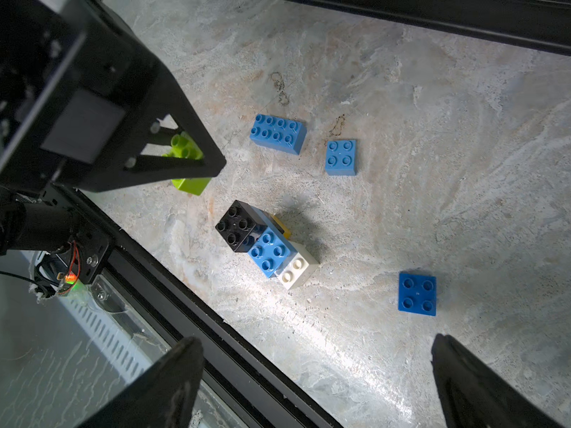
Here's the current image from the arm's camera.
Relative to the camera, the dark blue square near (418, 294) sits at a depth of 207 millimeters.
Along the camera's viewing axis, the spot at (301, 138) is 283 millimeters out.
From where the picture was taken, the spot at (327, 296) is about 253 millimeters away.
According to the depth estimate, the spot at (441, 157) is 229 millimeters from the camera.
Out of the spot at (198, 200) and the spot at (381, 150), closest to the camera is the spot at (381, 150).
